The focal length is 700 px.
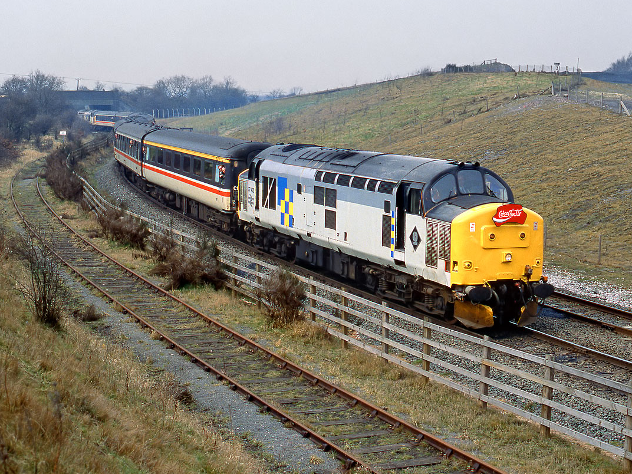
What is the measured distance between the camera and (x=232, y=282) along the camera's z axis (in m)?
19.3

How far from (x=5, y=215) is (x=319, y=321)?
21.8 metres

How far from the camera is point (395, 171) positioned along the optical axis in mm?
16705

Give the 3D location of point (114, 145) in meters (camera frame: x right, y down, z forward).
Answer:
(-14.90, -6.79, 51.75)

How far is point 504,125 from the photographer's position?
5213cm

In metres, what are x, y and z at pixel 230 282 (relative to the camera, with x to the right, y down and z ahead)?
(-2.36, 1.27, 19.34)

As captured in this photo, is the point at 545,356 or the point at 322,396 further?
the point at 545,356

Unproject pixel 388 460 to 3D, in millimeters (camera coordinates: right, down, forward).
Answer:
(937, 2880, 8936)

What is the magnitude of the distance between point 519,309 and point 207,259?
870 centimetres

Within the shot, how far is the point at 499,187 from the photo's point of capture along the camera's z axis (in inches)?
633

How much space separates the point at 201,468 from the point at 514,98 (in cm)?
6072

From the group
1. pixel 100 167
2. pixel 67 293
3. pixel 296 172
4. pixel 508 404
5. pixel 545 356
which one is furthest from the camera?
pixel 100 167

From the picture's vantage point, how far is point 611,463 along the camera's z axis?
29.2 ft

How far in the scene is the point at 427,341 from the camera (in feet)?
39.3

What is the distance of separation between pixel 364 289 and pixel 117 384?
10466mm

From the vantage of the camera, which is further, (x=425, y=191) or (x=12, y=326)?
(x=425, y=191)

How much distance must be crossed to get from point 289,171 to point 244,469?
47.3 ft

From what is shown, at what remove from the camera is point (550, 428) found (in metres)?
9.75

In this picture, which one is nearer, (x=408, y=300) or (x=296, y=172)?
(x=408, y=300)

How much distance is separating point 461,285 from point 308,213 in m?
6.83

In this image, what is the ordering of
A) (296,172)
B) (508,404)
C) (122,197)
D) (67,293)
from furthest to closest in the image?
(122,197) → (296,172) → (67,293) → (508,404)

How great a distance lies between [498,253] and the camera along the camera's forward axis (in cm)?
1479

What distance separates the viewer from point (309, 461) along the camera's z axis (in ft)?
29.1
